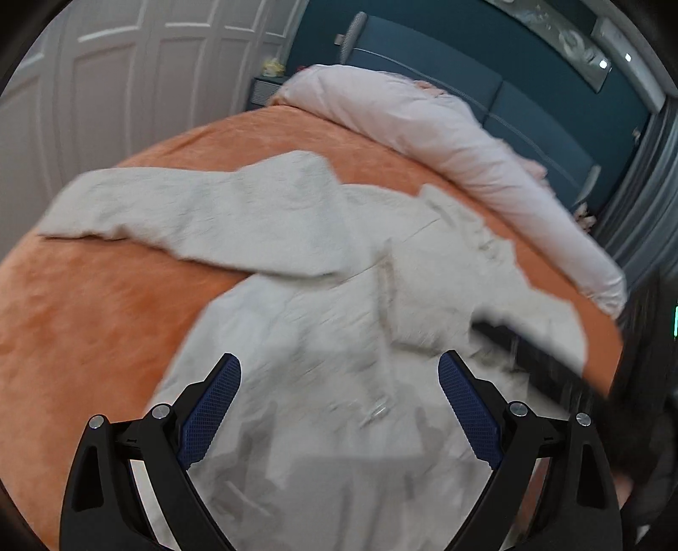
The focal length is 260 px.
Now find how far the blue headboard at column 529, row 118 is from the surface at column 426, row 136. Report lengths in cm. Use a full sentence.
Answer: The direct distance between the surface at column 426, row 136 and the blue headboard at column 529, row 118 works out to 109.0 cm.
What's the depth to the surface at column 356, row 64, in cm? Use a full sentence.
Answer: The surface at column 356, row 64 lies at roughly 106.9 cm from the camera.
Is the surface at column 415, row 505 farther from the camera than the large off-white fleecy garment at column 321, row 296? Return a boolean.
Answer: false
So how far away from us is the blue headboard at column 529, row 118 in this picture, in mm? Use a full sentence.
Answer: Seen from the camera, the blue headboard at column 529, row 118 lies at a depth of 1006 mm.
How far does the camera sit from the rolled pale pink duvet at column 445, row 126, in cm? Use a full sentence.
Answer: From the lens, the rolled pale pink duvet at column 445, row 126 is about 61.9 cm away.
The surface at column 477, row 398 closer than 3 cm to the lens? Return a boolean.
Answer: false
